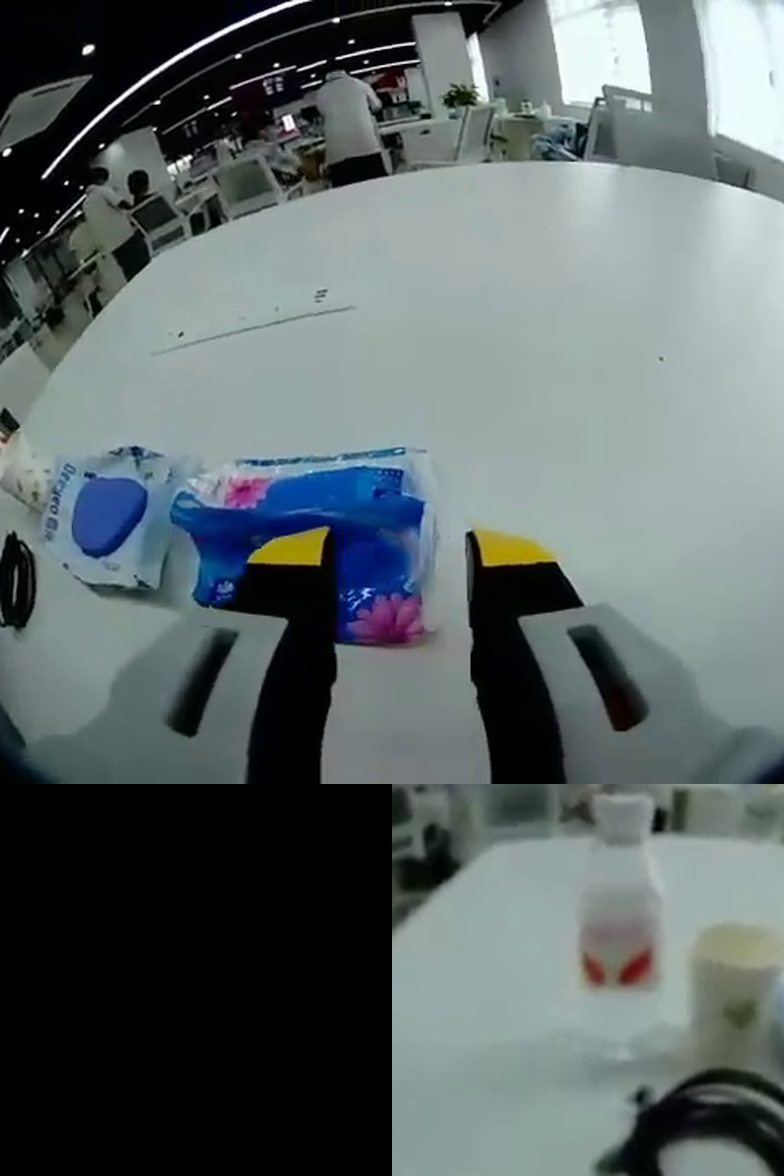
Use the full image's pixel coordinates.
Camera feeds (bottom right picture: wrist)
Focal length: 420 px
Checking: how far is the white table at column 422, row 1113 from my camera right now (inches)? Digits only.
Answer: 10.6
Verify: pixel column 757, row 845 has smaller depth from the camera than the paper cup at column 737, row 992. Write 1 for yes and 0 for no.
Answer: 0
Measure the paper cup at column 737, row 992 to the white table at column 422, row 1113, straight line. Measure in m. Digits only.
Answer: 0.225
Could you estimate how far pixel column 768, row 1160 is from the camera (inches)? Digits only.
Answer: 8.0
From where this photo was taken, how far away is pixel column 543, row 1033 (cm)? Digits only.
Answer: 33.3
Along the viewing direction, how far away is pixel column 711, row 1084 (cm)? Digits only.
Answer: 24.8
